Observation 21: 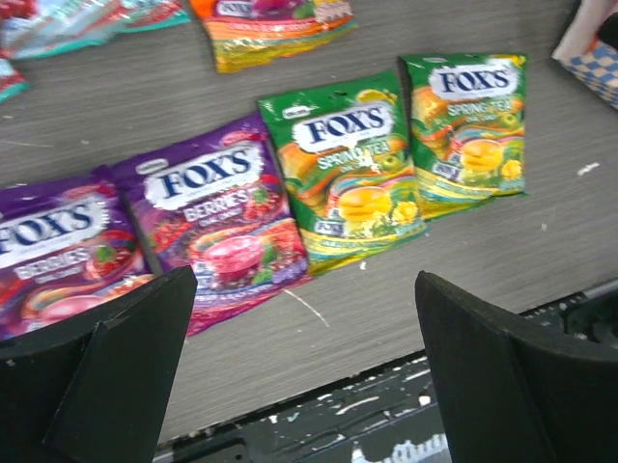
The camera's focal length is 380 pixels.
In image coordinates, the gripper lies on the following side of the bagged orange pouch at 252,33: right.
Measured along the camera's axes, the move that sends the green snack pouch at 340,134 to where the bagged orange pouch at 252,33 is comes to 2.9 inches left, 3.0 inches up and 1.3 inches back.
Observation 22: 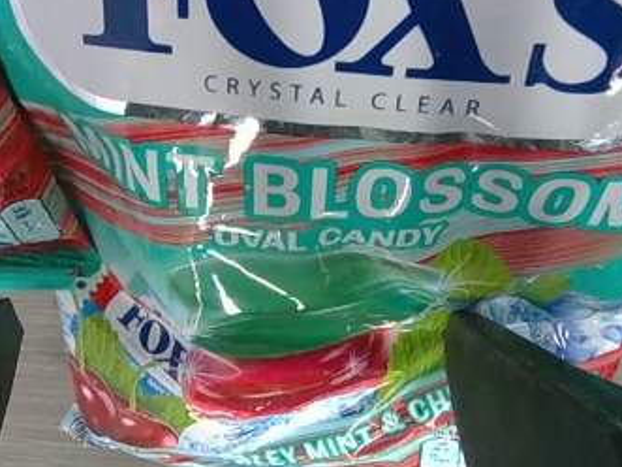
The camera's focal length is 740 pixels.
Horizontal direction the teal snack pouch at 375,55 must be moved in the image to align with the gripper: left.
